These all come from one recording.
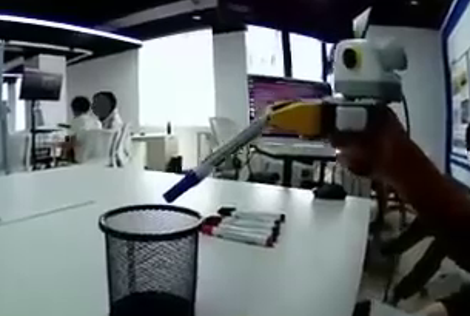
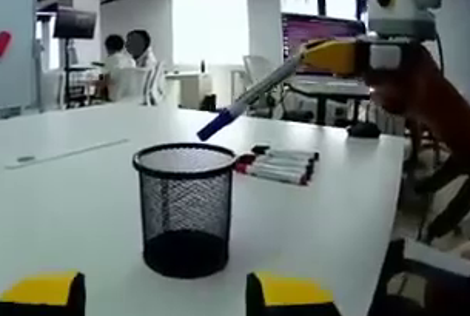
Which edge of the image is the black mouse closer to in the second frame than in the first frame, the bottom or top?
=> top
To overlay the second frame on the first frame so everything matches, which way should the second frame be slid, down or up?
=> down
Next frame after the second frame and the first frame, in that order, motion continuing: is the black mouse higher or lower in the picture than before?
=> lower
